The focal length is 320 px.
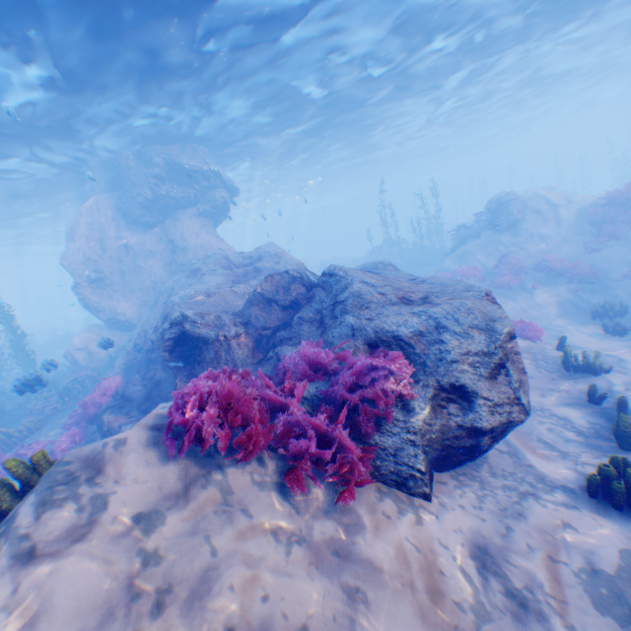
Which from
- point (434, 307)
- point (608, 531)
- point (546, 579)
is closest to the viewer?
point (546, 579)

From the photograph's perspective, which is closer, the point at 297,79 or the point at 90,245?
the point at 297,79

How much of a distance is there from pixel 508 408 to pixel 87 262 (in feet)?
69.8

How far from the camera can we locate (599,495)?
4.47 meters

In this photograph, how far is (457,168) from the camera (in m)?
73.3

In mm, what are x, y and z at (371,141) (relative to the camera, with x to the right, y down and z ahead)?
(5484, -17133, 31062)

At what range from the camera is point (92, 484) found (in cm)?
283

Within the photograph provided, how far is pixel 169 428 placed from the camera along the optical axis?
3.33m

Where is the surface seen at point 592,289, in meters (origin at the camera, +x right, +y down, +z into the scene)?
(12.59, -1.19, 14.37)

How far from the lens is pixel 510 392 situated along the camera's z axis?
4.86 meters

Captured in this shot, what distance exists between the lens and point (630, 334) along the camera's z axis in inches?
428

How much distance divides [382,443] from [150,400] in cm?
830

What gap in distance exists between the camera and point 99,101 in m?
13.5

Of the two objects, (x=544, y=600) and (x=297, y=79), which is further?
(x=297, y=79)

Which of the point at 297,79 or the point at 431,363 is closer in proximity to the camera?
the point at 431,363

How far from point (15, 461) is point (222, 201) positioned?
65.4 ft

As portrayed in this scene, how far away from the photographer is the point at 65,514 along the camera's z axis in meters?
2.54

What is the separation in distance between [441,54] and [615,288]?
585 inches

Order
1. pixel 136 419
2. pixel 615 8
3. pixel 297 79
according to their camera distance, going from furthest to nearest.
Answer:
pixel 615 8 → pixel 297 79 → pixel 136 419

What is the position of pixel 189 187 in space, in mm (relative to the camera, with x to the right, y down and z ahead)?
(-7900, -8024, 19828)

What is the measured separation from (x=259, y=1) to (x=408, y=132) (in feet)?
82.0

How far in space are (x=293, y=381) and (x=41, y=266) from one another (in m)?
73.5

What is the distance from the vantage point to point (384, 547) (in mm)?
3312
